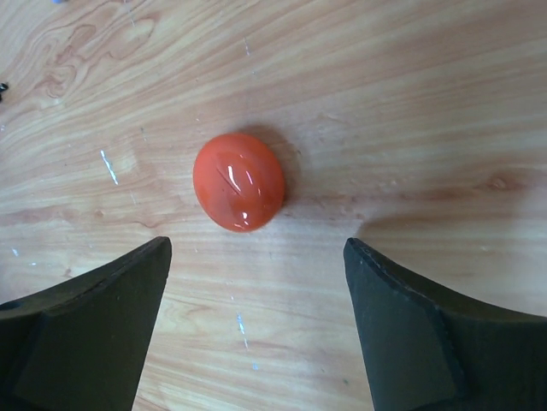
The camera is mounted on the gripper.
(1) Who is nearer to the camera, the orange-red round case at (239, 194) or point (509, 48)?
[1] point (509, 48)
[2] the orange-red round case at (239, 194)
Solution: 1
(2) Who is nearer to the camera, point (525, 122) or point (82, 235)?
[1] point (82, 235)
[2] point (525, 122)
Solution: 2
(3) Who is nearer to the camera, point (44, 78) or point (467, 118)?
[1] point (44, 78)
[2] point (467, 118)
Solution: 2
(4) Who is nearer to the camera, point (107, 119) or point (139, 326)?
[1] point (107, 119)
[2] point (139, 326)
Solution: 2
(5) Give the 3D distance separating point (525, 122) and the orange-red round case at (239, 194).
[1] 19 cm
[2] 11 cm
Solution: 2
